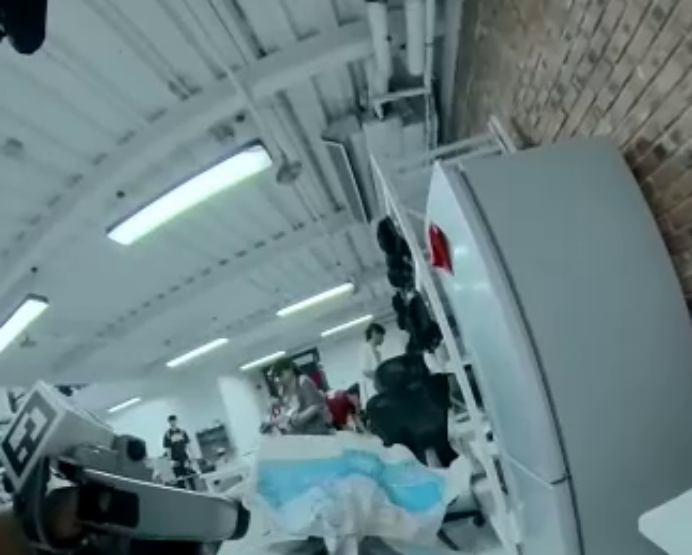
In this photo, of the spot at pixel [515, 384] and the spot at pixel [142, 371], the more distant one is the spot at pixel [142, 371].
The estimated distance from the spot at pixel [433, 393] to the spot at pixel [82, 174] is 2.8 m.
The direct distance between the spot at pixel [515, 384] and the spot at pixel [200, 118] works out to 2.2 m.
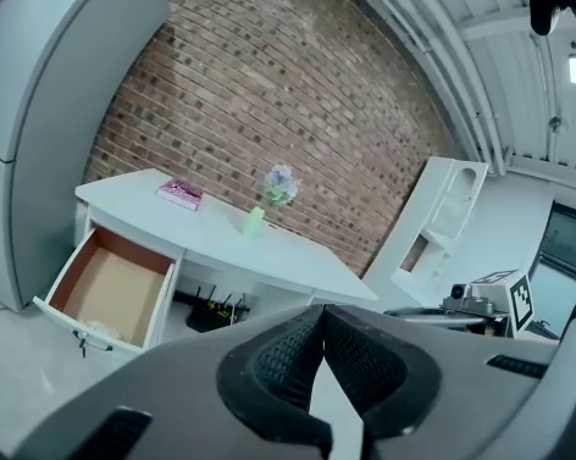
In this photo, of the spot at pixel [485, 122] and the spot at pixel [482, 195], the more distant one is the spot at pixel [482, 195].
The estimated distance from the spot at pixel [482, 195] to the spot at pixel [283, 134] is 2.9 m.
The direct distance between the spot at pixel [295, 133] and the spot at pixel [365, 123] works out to 0.6 m.
